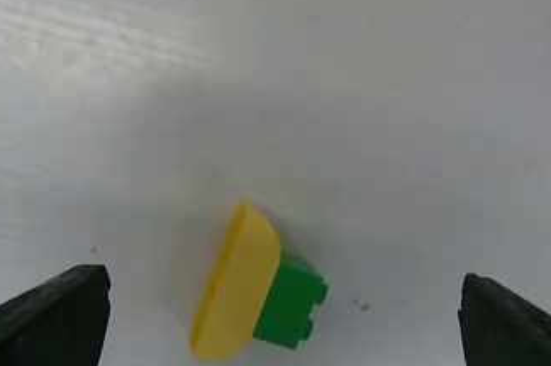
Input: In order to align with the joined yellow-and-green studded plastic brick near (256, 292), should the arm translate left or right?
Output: left
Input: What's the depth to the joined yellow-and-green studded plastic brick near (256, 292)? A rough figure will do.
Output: 26 centimetres
